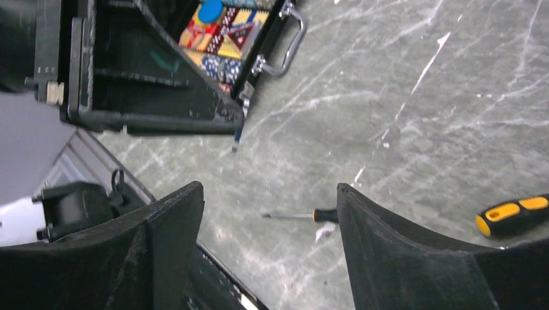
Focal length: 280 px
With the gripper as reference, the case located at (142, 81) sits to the left.
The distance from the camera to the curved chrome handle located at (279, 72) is 0.439 m.
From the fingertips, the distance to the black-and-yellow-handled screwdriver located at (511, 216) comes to 0.261 m.
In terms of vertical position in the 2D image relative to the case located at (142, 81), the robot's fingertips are further down.
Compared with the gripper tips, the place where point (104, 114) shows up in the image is higher.
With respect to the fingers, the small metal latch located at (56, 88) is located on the left.
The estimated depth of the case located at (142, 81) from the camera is 0.152 m.
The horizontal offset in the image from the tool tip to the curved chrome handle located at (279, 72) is 0.004 m right.
